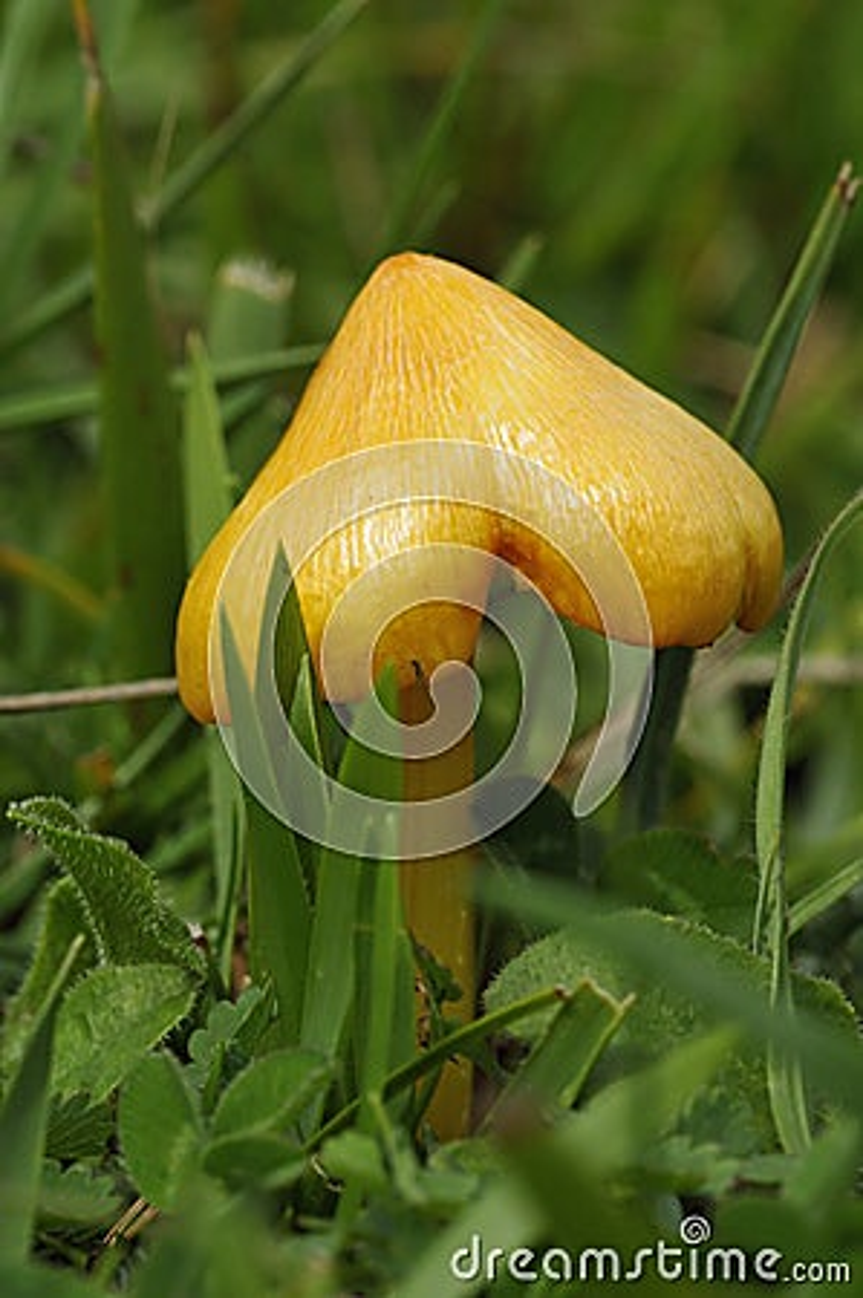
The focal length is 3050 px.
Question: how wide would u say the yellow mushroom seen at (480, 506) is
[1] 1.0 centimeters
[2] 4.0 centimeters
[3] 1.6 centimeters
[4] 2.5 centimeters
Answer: 2

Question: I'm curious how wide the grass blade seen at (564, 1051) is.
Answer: 0.4 centimeters

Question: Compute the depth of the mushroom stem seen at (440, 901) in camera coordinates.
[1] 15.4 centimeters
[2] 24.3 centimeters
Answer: 2

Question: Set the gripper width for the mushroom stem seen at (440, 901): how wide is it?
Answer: 0.5 centimeters

